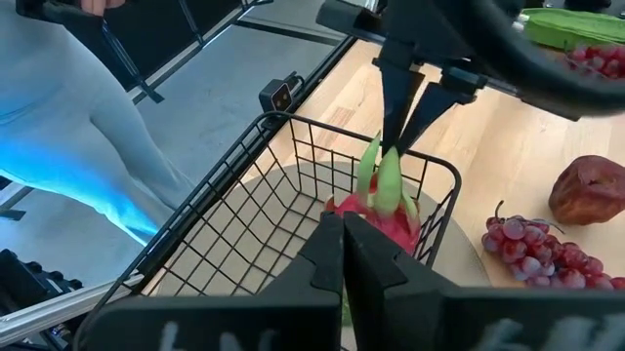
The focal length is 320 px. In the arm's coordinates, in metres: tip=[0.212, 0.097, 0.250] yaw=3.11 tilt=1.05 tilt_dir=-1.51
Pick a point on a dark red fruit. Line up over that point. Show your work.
Dark red fruit: pixel (586, 190)
Where the gripper would land: below the image
Error right in the image ~ 0.234 m
Error up in the image ~ 0.126 m
Image right, in the arm's axes = (cos(yaw), sin(yaw)) = (cos(3.11), sin(3.11)) = (-1.000, 0.032)
Image up, in the arm's axes = (-sin(yaw), cos(yaw)) = (-0.032, -1.000)
Move = error right * image right + error up * image up = 0.234 * (-1.000, 0.032) + 0.126 * (-0.032, -1.000) = (-0.238, -0.119) m
Target = tip + move = (0.212, 0.097) + (-0.238, -0.119) = (-0.026, -0.022) m
Distance to move = sqrt((-0.238)**2 + (-0.119)**2) = 0.266 m
Lined up already (within 0.02 m)? 0.266 >= 0.02, so no
